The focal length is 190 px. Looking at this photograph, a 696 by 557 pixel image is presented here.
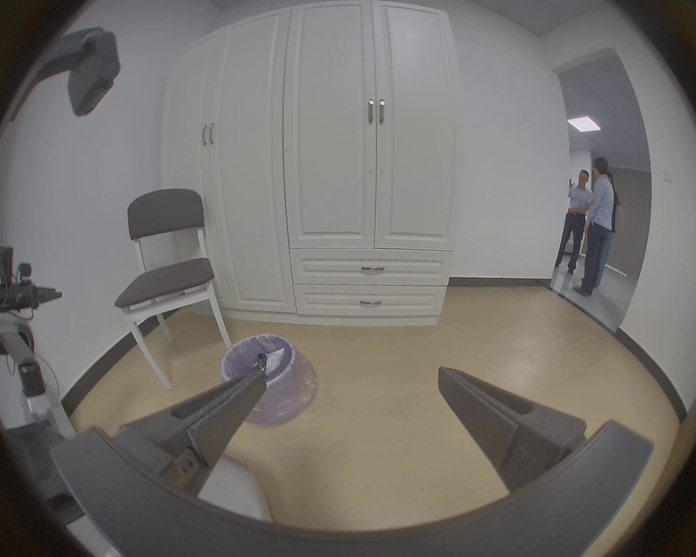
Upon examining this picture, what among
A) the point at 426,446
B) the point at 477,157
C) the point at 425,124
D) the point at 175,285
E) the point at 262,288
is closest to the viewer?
the point at 426,446

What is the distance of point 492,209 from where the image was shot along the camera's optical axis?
1243 millimetres

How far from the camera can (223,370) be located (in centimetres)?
43.7

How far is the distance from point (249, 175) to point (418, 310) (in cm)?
107.1

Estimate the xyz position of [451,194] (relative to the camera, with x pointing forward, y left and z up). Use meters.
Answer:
(0.731, -0.465, 0.378)

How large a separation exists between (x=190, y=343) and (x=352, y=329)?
0.93 m

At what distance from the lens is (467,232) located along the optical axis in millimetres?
1337

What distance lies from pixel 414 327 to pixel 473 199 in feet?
3.60

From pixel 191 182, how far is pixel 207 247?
361mm

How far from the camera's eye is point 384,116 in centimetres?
61.9

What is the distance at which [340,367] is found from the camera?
0.76 meters

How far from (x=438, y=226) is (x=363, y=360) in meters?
0.70

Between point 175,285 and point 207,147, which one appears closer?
point 175,285

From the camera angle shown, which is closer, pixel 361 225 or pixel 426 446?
pixel 426 446

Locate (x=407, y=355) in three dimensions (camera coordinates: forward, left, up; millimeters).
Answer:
(825, -283, -356)

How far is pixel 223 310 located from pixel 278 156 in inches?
36.80

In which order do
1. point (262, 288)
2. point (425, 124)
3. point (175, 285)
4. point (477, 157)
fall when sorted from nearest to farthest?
1. point (175, 285)
2. point (425, 124)
3. point (262, 288)
4. point (477, 157)

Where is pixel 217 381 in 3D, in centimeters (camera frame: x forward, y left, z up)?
(64.1, 55.4, -43.5)

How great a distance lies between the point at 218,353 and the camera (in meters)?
0.79

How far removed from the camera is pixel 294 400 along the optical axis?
475mm

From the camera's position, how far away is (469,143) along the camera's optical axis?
3.473 feet

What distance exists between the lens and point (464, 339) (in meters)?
0.90

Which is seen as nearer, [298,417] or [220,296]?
[298,417]
